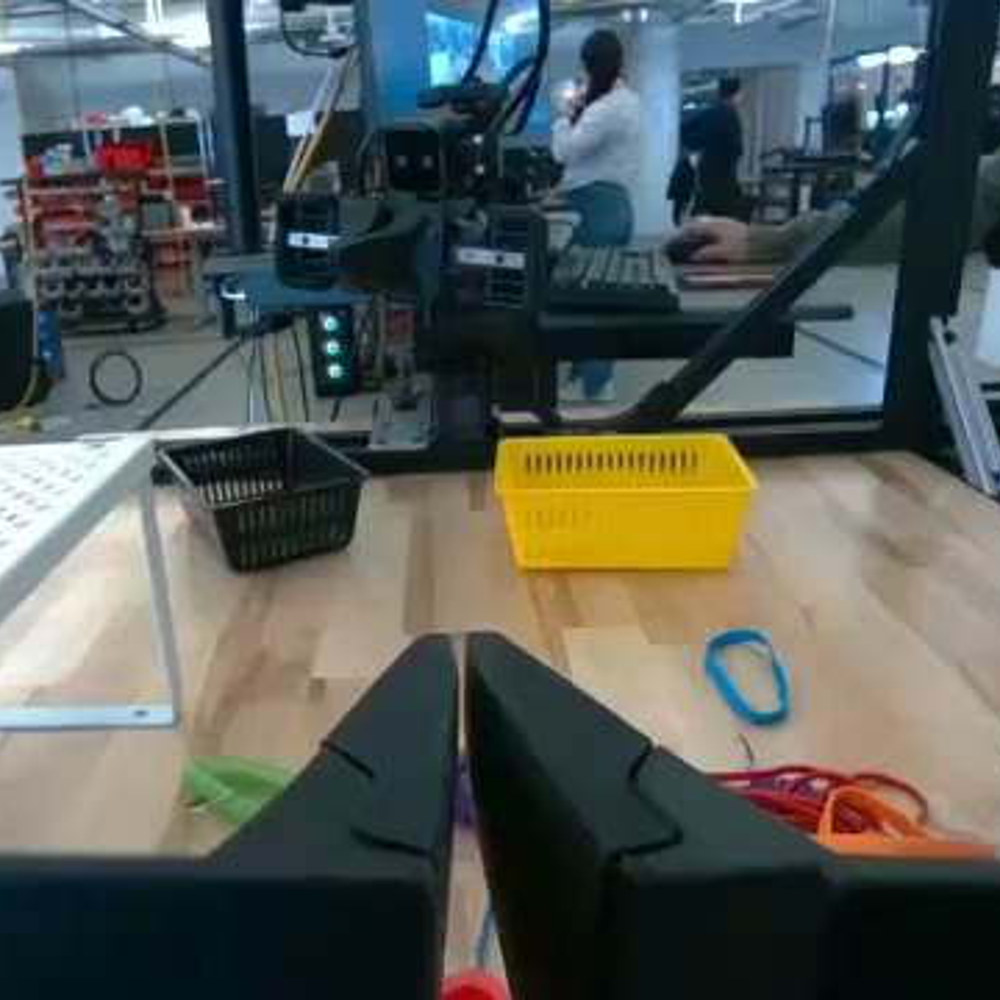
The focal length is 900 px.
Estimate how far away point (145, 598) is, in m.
0.57
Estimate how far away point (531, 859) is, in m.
0.08
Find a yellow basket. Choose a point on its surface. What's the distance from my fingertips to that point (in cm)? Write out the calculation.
Where the fingertips would meet: at (463, 666), depth ~ 11.0 cm
Yellow basket: at (615, 501), depth ~ 53.5 cm
Ahead = object depth - fingertip depth = 53.5 - 11.0 = 42.5 cm
Right of the fingertips ~ 13.0 cm
Down from the fingertips ~ -2.4 cm
Distance = sqrt(ahead**2 + right**2 + down**2) = sqrt(42.5**2 + 13.0**2 + (-2.4)**2) = 44.5 cm
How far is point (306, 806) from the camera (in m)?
0.06
